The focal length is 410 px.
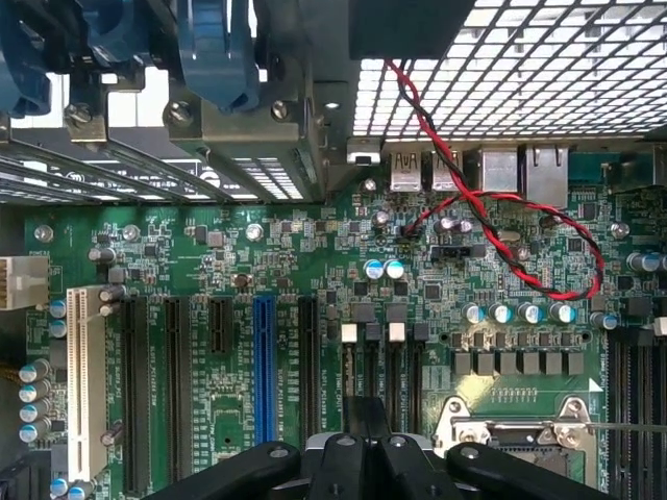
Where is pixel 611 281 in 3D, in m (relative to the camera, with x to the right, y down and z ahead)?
(0.132, 0.013, 0.192)

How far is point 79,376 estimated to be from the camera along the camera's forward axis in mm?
182

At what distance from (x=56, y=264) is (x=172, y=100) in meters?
0.154

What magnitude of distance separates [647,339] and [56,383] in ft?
0.878

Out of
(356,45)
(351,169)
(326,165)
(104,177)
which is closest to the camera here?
(356,45)

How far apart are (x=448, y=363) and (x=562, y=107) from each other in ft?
0.391

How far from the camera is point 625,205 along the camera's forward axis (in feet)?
0.629

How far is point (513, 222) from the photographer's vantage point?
192mm

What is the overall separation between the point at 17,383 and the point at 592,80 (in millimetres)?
258

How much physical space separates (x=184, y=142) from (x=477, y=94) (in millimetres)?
79

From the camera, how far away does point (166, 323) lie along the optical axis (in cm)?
18.8

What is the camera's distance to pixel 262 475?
0.082 metres

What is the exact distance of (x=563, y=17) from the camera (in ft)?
0.250

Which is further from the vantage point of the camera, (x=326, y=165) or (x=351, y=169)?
(x=351, y=169)

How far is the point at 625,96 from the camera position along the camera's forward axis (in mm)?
115

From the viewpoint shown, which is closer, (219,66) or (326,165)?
(219,66)

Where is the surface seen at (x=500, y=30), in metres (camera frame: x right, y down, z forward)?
(0.033, -0.045, 0.081)

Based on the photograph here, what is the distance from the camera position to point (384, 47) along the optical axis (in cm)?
6.2

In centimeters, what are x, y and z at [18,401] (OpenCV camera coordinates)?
(-15.0, 7.0, 19.3)

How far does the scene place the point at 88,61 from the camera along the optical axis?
80 mm

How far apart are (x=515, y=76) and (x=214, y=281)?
149 mm

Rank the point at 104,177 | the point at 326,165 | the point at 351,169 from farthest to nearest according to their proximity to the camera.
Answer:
the point at 351,169 → the point at 326,165 → the point at 104,177

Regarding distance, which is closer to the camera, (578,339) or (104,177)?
(104,177)
